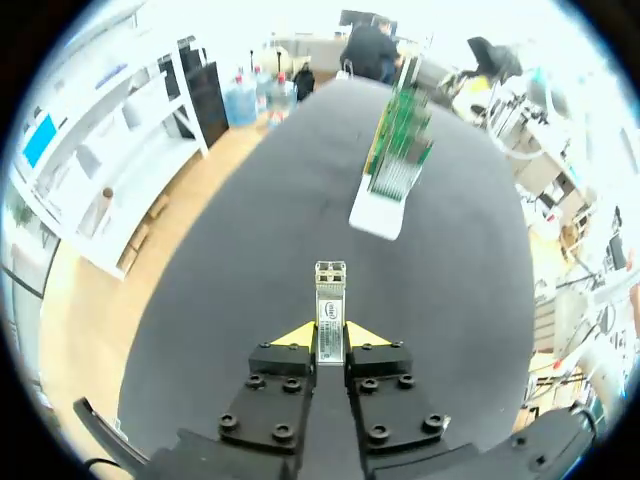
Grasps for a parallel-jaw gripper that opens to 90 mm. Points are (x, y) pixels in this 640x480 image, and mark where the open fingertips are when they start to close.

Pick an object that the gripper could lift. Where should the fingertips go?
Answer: [[383, 127], [424, 167]]

